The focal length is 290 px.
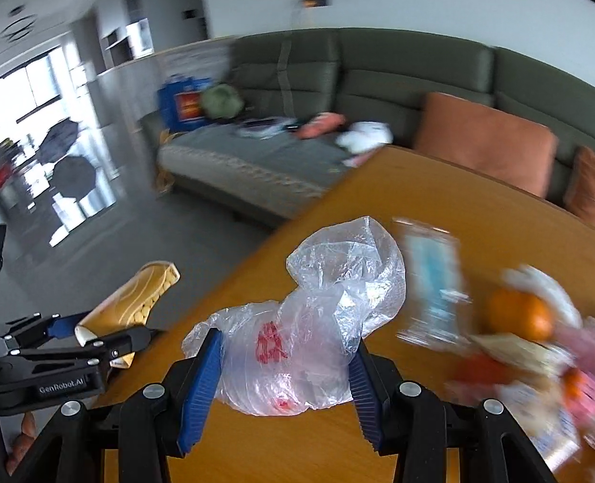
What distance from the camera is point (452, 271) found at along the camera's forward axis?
298 mm

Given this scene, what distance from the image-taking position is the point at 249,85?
1577 millimetres

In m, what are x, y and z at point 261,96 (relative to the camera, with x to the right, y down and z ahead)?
(-0.197, -0.840, 1.534)

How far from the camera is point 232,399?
109 millimetres

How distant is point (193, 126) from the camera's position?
158.1cm

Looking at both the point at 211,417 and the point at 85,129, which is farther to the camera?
the point at 85,129

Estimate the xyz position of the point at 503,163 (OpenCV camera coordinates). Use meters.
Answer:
(0.740, -0.293, 0.837)

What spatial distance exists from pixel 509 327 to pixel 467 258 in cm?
13.1

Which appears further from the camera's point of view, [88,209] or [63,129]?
[63,129]

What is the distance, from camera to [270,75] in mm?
1478

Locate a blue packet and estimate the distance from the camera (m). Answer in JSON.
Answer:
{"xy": [435, 274], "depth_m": 0.295}

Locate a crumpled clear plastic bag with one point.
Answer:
(307,330)

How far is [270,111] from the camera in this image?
1.524 m

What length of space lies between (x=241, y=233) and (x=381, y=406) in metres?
1.435

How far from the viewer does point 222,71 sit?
1791mm

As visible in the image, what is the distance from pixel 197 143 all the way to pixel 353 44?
3.069ft

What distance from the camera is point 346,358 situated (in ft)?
0.338

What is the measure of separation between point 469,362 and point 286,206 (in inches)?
34.74

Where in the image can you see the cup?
(135,298)

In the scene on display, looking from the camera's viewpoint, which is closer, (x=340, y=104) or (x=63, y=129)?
(x=340, y=104)
